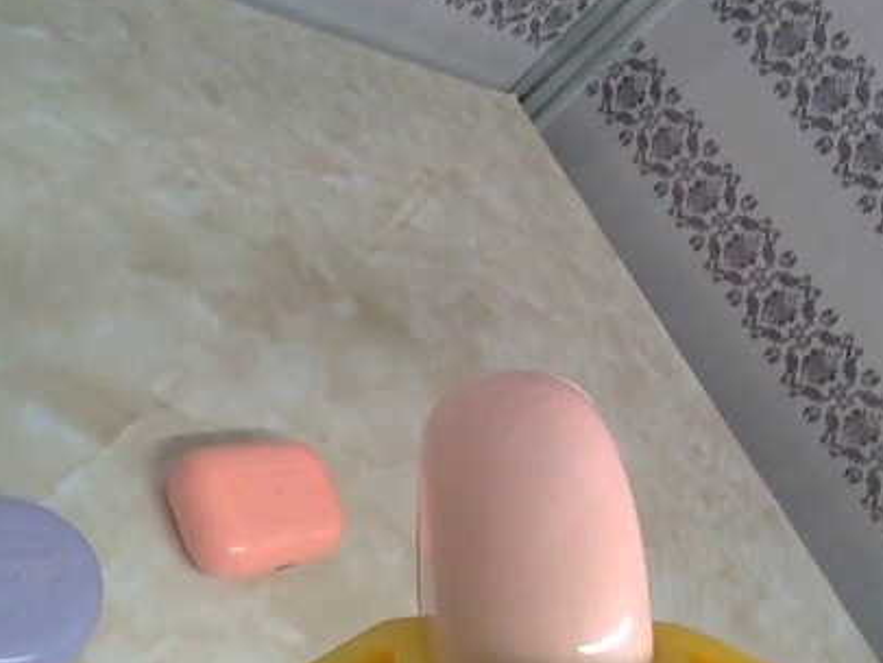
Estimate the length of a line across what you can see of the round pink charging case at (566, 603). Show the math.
True size ≈ 2.0 cm
Edge pixels: (427, 621), (648, 594)
Apparent size = √((648 - 427)² + (621 - 594)²) = 223 px
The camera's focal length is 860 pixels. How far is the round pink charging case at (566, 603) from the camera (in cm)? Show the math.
Depth = focal length · true size / apparent size = 860 · 2.0 / 223 = 7.7 cm
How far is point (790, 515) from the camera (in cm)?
73.3
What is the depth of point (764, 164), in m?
0.724
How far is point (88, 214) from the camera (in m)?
0.322
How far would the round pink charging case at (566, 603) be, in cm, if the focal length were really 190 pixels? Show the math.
Depth = focal length · true size / apparent size = 190 · 2.0 / 223 = 1.7 cm
